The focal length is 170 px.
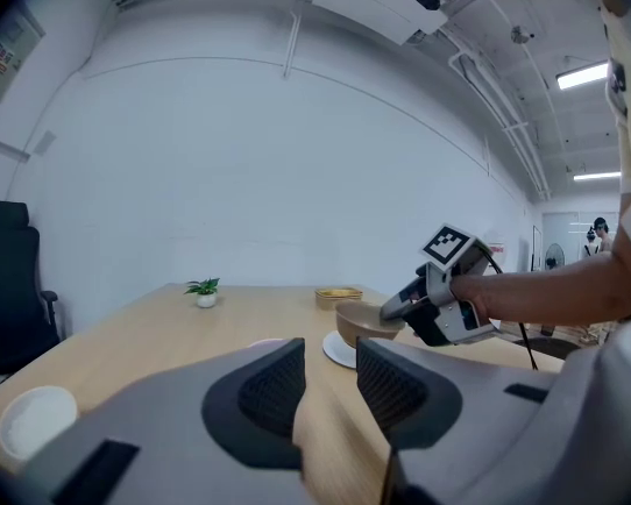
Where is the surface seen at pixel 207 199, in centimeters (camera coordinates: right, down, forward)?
(-54.1, -26.5, 79.5)

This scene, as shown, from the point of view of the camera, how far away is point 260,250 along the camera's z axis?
881 mm

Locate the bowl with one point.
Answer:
[362,321]

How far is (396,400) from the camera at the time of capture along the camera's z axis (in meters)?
0.06

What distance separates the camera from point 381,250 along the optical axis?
1.10 metres

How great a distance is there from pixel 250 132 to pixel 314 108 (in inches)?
17.13

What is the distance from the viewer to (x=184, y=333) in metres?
0.33

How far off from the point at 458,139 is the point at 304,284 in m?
2.25

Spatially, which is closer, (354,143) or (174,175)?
(174,175)

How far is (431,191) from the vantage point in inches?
49.30

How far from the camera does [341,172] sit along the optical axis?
100.0 cm

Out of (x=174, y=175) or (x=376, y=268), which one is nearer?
(x=174, y=175)

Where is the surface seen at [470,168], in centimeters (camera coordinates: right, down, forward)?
(178.7, -99.8, 149.5)

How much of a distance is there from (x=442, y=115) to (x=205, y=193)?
2.32 meters

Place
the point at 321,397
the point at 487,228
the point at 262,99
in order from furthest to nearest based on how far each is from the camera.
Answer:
1. the point at 487,228
2. the point at 262,99
3. the point at 321,397

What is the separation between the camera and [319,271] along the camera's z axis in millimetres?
977

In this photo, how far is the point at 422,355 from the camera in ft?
0.21

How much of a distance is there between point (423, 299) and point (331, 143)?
105.4 centimetres
